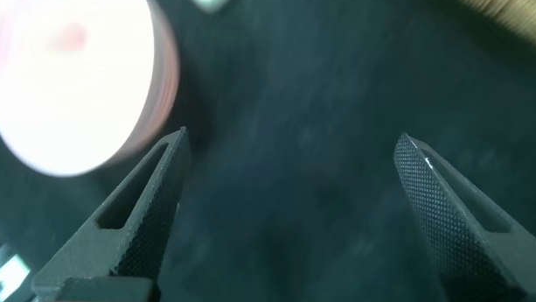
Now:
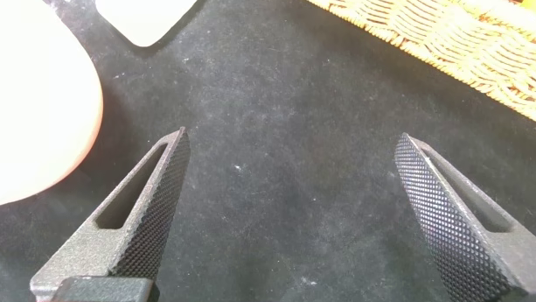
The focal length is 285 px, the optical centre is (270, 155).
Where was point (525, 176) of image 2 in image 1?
out of view
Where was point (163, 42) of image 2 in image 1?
[232, 2]
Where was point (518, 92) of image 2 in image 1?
out of view
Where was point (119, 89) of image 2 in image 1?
[192, 54]
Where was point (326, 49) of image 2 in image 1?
[410, 12]
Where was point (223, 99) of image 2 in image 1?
[293, 66]
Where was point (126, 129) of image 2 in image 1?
[200, 93]
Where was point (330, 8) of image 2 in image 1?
out of view
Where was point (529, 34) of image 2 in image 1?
out of view
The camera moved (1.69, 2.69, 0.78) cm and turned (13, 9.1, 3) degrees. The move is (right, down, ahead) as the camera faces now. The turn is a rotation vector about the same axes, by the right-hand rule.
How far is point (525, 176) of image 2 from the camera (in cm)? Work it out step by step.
Match in image 1: out of view, so can't triangulate
Estimated depth: about 19.0 cm
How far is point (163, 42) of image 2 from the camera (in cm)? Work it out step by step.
Match in image 1: (232, 2)
Lens distortion: small
Without the rotation = (232, 2) rotated by (-13, -9.1, -3) degrees = (184, 77)
Disparity in y = 77 - 42 = 35 px
Pixels from centre = 77 - 155 = -78 px
Depth = (focal length * move down - pixels from centre * move ahead) / disparity = (285 * 2.69 - (-78) * 0.78) / 35 = (766.65 - (-60.84)) / 35 = 827.49 / 35 = 23.6 cm
